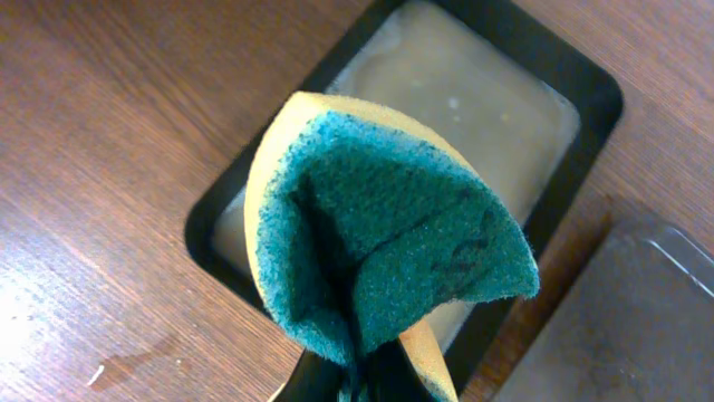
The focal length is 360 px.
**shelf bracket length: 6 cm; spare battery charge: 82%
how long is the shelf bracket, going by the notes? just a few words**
6 cm long

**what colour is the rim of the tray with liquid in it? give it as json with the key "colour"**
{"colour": "black"}

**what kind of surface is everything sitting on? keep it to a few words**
a brown wood-grain surface

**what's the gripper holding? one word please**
cloth

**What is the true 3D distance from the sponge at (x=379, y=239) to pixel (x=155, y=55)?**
About 27.0 centimetres

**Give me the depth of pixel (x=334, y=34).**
About 28.7 centimetres

